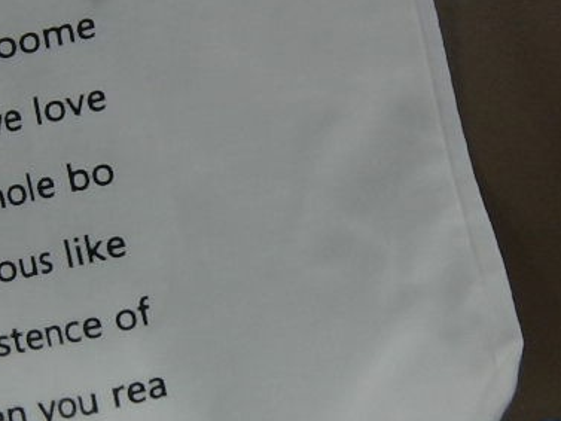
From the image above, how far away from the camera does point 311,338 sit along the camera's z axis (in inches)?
8.12

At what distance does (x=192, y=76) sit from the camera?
8.23 inches

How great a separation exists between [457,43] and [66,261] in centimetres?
13.5

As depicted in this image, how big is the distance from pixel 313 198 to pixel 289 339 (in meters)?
0.043

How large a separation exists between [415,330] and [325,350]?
2.8 centimetres

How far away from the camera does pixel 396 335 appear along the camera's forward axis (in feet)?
0.669

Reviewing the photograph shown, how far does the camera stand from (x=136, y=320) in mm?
210

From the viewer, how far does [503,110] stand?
20.4 centimetres

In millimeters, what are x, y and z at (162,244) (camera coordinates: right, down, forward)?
(-36, 10, 210)

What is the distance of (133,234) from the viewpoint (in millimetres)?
210

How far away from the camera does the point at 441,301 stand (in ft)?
0.665

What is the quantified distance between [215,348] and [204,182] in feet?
0.166

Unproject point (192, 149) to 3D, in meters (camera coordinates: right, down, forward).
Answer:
(-0.027, -0.019, 0.209)

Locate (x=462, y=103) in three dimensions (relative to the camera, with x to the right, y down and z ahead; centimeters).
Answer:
(5.4, -3.2, 20.5)

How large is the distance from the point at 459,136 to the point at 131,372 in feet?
0.399

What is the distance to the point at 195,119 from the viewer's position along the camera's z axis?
0.685ft

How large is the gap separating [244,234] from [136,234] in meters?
0.033

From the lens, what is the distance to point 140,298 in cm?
21.0
